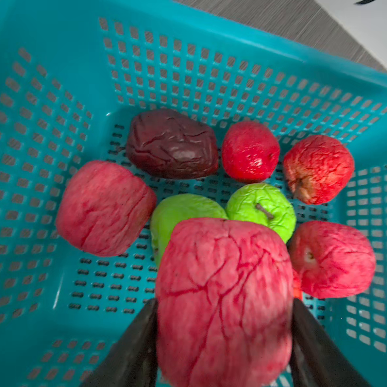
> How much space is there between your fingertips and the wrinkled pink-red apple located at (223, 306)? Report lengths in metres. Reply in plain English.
Approximately 0.028 m.
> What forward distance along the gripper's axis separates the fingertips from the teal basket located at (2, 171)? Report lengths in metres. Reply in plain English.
Something like 0.066 m.
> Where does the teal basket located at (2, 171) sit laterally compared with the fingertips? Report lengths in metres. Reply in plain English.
Probably 0.136 m left.
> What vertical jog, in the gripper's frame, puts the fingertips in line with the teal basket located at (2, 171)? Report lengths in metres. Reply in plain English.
Roughly 0.036 m up.
